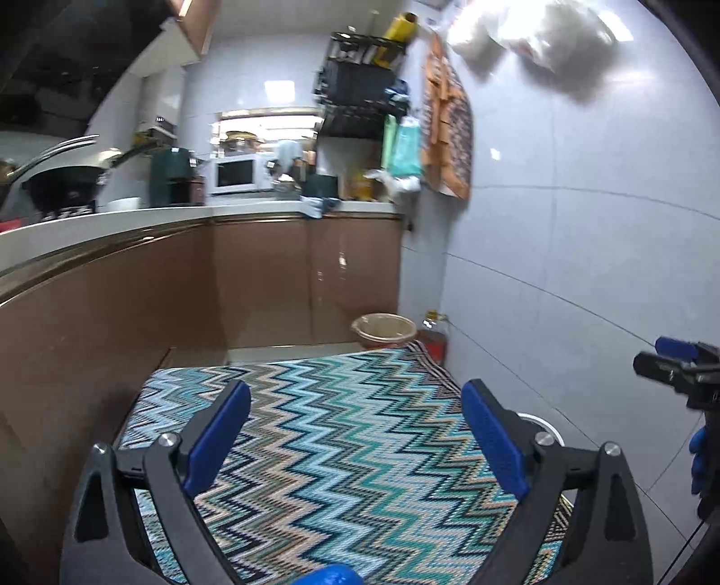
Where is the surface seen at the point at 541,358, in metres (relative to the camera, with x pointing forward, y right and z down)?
(0.683, 0.553, 0.166)

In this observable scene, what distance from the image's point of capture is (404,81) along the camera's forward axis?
1.023 metres

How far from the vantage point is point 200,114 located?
130.8 cm

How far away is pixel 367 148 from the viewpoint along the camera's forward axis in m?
1.658

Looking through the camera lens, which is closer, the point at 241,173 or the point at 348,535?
the point at 348,535

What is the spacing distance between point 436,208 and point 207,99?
1.670m

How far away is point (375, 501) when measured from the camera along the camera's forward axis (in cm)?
26.4

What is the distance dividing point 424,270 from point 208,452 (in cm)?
123.0

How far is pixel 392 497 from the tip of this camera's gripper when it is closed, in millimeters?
247

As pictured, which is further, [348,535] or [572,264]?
[572,264]

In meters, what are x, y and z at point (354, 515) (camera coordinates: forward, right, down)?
(0.245, -0.002, 0.240)

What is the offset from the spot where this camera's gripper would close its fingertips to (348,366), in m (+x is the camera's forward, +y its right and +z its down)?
(0.412, -0.015, 0.093)

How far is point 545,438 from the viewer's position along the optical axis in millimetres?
66

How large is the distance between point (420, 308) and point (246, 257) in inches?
33.60

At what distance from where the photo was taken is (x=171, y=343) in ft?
2.160

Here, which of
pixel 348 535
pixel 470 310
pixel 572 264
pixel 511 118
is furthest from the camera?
pixel 470 310

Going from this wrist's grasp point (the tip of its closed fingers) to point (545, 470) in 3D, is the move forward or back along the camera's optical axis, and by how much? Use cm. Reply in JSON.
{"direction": "back", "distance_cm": 7.7}

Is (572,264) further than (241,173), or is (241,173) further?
(241,173)

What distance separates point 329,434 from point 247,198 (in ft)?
5.350

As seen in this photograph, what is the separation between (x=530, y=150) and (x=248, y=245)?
118.2cm

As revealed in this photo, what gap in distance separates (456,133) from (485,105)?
0.589 ft

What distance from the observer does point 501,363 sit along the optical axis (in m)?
0.871

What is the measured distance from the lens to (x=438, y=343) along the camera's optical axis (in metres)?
1.203

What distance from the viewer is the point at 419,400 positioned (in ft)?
1.478

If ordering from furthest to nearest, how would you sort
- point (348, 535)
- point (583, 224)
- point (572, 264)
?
1. point (572, 264)
2. point (583, 224)
3. point (348, 535)

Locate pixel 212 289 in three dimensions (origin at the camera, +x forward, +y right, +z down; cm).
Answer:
(111.2, -64.2, -5.9)

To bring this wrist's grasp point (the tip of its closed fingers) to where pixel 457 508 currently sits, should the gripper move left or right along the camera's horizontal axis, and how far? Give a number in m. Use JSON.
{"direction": "right", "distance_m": 0.121}
